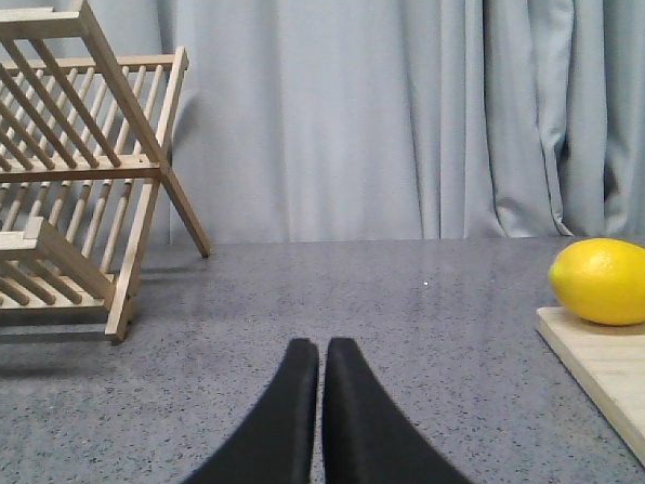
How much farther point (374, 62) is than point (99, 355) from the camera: 27.3 centimetres.
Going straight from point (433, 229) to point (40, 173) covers 50.9 centimetres.
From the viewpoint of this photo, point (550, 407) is 34.0 centimetres away.
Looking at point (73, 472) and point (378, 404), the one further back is point (73, 472).
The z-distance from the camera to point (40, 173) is 54.0 centimetres.
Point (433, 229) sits 78.0 centimetres from the camera.
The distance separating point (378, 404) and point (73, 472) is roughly 27.8 centimetres.
